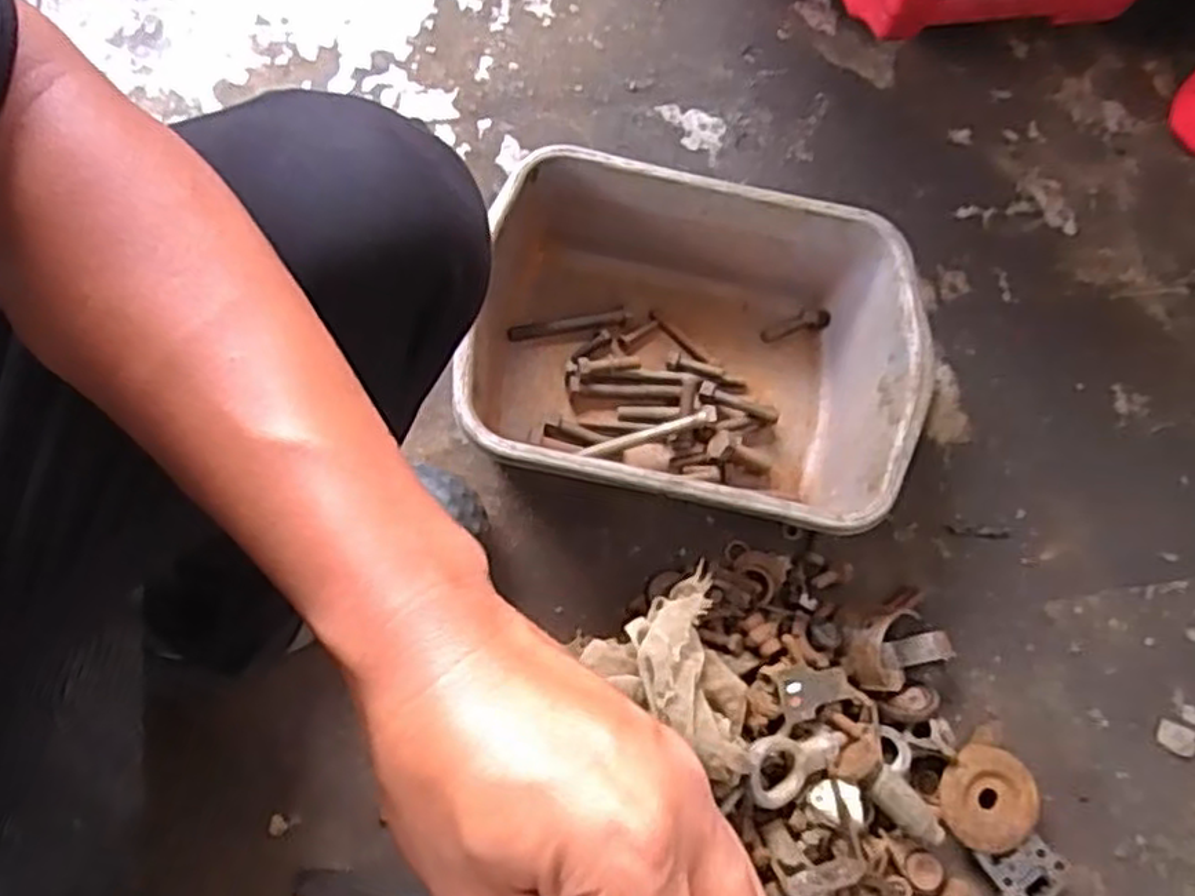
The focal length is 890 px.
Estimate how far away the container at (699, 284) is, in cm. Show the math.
Endpoints: (488, 293), (934, 391)
Actual size ≈ 37.5 cm
Size in pixels = √((934 - 488)² + (391 - 293)²) = 457 px
Distance = focal length · actual size / size in pixels = 890 · 37.5 / 457 = 73.0 cm
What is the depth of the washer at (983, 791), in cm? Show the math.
Endpoints: (988, 743), (988, 855)
Actual size ≈ 8.2 cm
Size in pixels = 855 - 743 = 112 px
Distance = focal length · actual size / size in pixels = 890 · 8.2 / 112 = 65.2 cm
